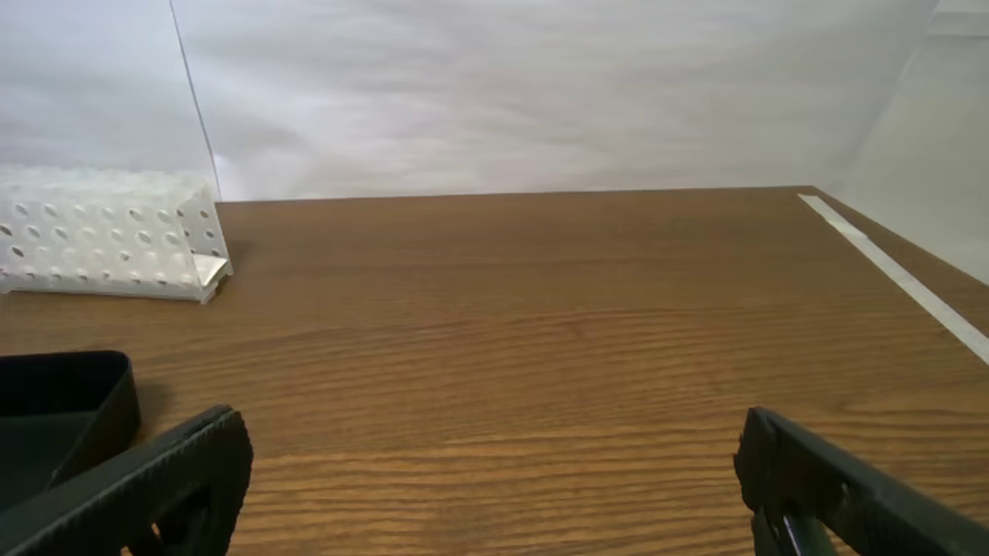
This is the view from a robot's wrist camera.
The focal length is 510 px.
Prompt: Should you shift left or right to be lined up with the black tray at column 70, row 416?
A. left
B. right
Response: A

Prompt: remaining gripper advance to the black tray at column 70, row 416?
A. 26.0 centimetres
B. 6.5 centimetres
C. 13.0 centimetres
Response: C

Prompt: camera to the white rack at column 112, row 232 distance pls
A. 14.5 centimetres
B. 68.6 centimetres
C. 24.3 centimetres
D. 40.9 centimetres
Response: D

